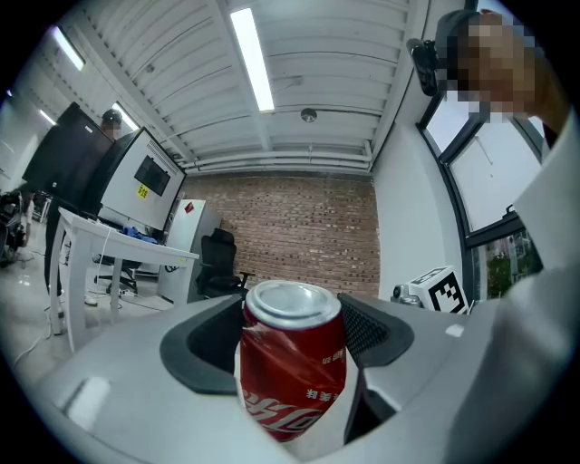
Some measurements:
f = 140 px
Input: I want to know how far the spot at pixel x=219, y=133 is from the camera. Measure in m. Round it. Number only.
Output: 2.1
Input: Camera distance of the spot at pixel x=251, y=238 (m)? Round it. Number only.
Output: 2.1
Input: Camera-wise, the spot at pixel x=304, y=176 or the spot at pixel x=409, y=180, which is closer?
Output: spot at pixel x=409, y=180
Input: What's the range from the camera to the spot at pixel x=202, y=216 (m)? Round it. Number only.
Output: 1.8
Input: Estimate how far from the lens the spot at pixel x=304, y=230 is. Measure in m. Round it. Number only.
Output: 2.1
